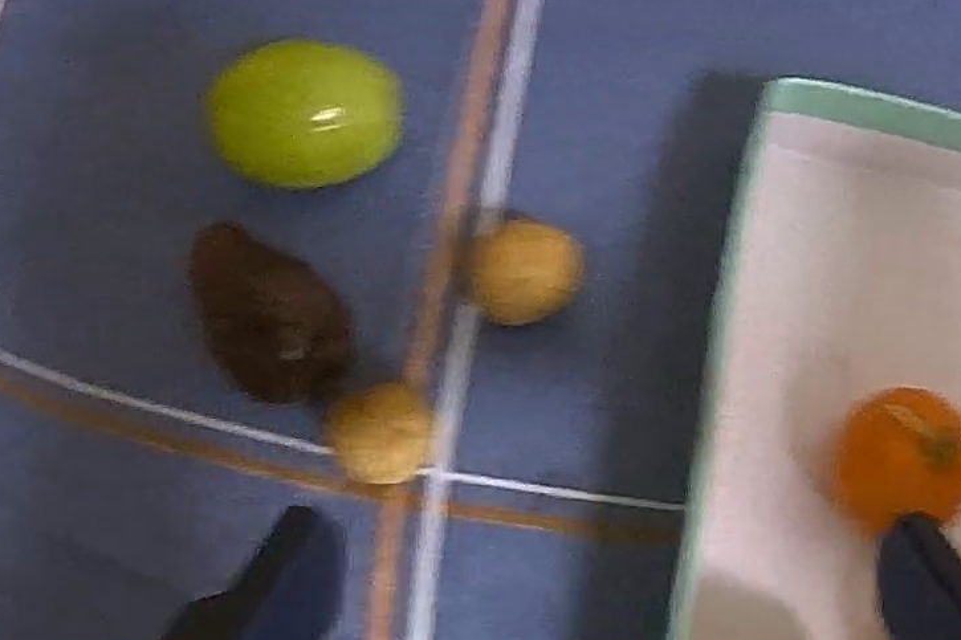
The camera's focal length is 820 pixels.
1. The small yellowish round fruit at 524,266, the green apple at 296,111: which is bigger in real life?
A: the small yellowish round fruit
B: the green apple
B
2. To place the green apple at the orange at 907,452, which direction across the image would it travel, left or right?
A: left
B: right
B
3. In the picture, is the small yellowish round fruit at 524,266 further left or further right than the green apple?
A: left
B: right
B
4. Which vertical direction in the image is the small yellowish round fruit at 524,266 from the orange at 907,452? Select up or down.
A: up
B: down
A
5. If the robot picked up the small yellowish round fruit at 524,266, which way would it have to carry it in the image to reach the green apple, down or up?
A: up
B: down
A
